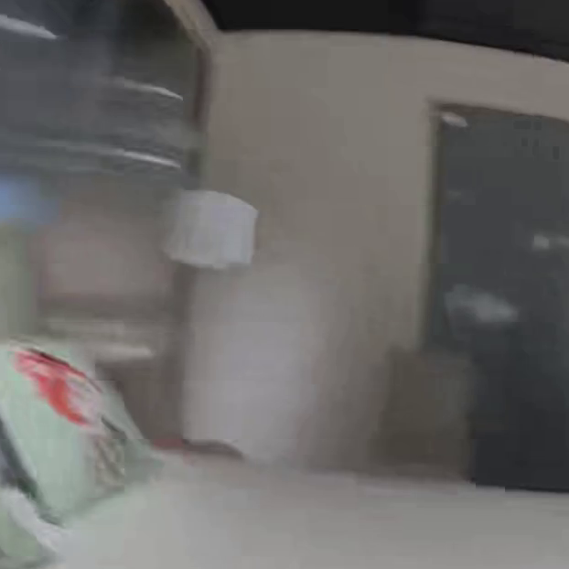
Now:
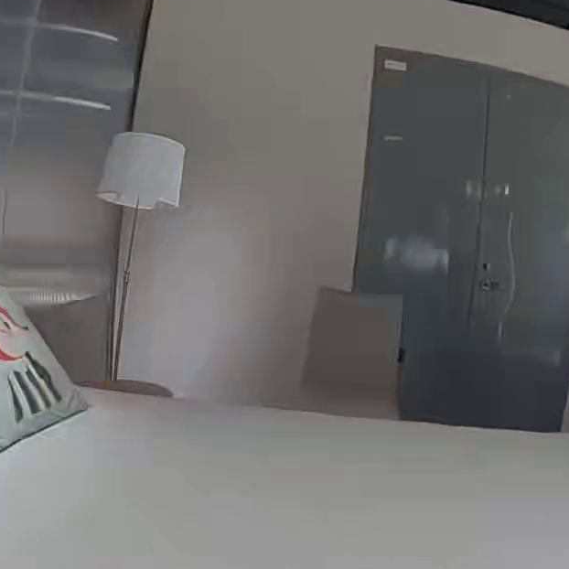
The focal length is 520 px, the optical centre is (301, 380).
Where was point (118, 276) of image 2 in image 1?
[186, 337]
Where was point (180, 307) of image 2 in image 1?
[246, 365]
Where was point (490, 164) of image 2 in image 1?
[551, 217]
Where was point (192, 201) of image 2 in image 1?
[261, 260]
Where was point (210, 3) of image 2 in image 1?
[270, 61]
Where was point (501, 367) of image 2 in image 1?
[567, 422]
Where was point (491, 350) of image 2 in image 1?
[556, 406]
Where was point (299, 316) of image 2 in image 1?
[364, 374]
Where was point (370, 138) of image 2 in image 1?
[431, 194]
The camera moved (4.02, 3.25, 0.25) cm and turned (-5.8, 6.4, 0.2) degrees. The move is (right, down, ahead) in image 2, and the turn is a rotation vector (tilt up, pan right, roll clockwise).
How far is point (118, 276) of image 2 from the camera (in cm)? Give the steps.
Match in image 1: (186, 337)
Lens distortion: too large to triangulate
Depth by eye ≈ 287.5 cm
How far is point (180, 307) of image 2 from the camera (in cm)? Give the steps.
Match in image 1: (246, 365)
Lens distortion: small
Without the rotation = (246, 365) rotated by (5.8, -6.4, -0.2) degrees = (185, 311)
Shift in x = 185 − 180 = 5 px, too small to triangulate
Depth by eye ≈ 293.2 cm
